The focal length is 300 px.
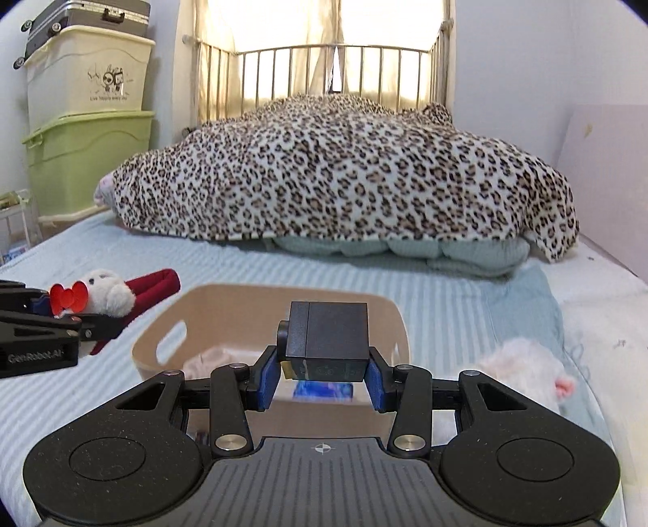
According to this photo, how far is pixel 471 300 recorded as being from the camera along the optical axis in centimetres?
60.8

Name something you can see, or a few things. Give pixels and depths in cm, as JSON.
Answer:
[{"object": "fluffy white plush", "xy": [527, 365], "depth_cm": 26.3}, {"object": "leopard-print blanket", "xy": [344, 174], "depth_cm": 66.5}, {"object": "black box", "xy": [328, 335], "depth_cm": 12.7}, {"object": "metal bed rail", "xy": [324, 69], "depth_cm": 163.2}]

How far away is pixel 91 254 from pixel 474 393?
1.004 metres

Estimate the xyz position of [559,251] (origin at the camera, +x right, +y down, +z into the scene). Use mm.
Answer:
(600, -82, 595)

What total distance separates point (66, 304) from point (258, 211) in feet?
2.060

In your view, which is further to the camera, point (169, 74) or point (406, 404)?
point (169, 74)

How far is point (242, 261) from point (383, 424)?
578 mm

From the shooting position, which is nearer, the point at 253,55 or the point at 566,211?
the point at 566,211

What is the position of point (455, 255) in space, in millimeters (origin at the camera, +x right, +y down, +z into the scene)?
(332, -72, 709)

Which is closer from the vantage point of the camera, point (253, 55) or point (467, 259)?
point (467, 259)

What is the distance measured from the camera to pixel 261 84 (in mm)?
1747

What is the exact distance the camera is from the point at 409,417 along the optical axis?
0.220 ft

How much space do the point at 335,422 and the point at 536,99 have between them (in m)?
1.476

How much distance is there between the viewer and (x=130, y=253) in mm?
757

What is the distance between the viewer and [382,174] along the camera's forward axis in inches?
25.45

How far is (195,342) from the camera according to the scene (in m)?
0.413

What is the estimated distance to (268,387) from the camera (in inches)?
4.09

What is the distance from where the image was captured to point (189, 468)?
4.6cm
